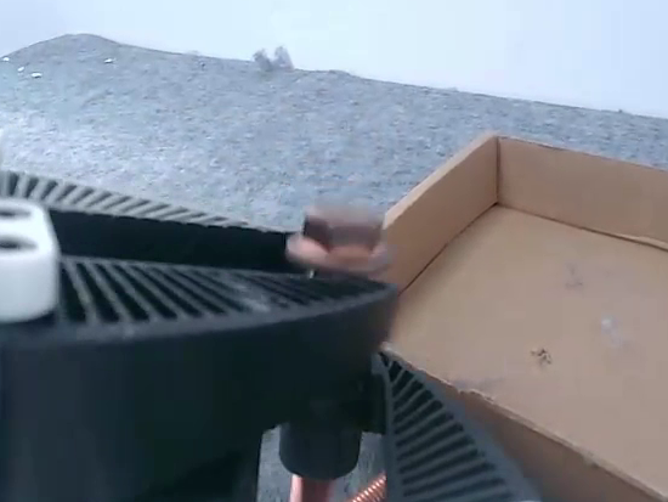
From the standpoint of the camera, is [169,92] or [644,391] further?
[169,92]

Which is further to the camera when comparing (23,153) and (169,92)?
(169,92)

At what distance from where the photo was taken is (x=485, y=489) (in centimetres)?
8.0

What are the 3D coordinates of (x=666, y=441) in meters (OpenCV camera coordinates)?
(0.108, 0.062, 0.175)

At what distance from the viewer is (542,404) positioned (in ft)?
0.627

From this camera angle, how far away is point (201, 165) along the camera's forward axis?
357 millimetres

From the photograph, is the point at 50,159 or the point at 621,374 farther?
the point at 50,159

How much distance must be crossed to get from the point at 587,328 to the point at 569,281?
28 millimetres

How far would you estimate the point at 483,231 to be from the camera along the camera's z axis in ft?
0.884

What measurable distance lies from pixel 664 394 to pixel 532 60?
267 millimetres

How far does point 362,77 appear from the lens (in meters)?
0.457

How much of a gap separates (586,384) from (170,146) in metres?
0.302

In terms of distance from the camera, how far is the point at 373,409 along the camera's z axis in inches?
4.54

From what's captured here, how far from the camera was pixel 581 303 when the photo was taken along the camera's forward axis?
0.226 meters

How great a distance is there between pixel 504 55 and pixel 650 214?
0.193 meters

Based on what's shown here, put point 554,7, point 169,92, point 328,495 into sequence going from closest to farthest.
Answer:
point 328,495
point 554,7
point 169,92

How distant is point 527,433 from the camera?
148mm

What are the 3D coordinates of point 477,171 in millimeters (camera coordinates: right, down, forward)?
(70, -39, 264)

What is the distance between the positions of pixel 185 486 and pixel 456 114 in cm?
34.6

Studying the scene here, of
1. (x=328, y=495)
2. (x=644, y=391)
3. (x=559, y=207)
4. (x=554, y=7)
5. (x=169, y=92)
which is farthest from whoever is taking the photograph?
(x=169, y=92)

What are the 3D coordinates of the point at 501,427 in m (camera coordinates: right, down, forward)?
(0.047, 0.049, 0.153)

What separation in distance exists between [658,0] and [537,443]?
0.994 ft

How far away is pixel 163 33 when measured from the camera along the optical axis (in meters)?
0.549
